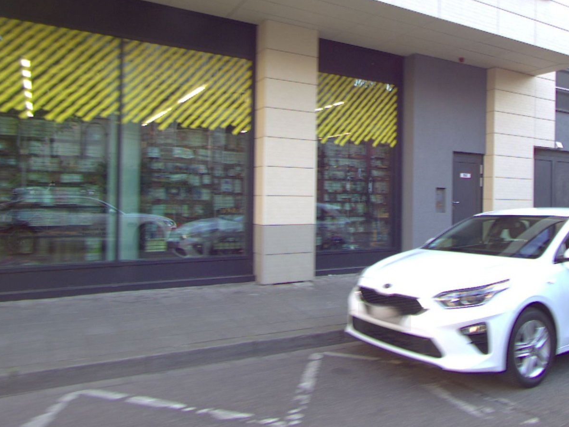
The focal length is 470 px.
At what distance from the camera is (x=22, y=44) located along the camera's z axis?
234 inches

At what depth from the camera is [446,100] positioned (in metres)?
8.76

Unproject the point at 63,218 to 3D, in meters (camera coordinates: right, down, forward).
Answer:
(-5.47, 0.10, 12.17)

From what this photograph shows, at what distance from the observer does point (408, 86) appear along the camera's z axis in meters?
8.46

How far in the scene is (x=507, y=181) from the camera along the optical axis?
9401 millimetres

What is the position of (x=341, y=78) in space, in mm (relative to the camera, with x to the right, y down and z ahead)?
(1007, -2265, 8095)

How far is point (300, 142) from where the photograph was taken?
7.30 m

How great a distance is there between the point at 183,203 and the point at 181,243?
9826mm

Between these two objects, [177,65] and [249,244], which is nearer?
[177,65]

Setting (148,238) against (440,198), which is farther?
(148,238)

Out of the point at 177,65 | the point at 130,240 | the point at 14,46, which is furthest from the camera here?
the point at 130,240

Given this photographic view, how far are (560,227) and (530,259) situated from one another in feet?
1.94

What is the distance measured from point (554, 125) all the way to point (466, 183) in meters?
3.12

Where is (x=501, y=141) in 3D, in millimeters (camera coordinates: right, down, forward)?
(4414, -1395, 9259)

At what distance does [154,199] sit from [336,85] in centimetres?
1233

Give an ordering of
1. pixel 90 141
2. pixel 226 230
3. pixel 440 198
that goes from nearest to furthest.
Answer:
pixel 440 198
pixel 226 230
pixel 90 141

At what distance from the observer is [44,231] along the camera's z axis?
12.0 metres

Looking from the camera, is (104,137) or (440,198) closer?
(440,198)

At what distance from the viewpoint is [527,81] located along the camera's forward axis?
9557 millimetres

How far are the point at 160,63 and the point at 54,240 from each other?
285 inches

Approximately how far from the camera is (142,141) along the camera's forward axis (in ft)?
124

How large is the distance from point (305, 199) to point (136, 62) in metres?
3.08

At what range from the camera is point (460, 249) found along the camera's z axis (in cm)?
459
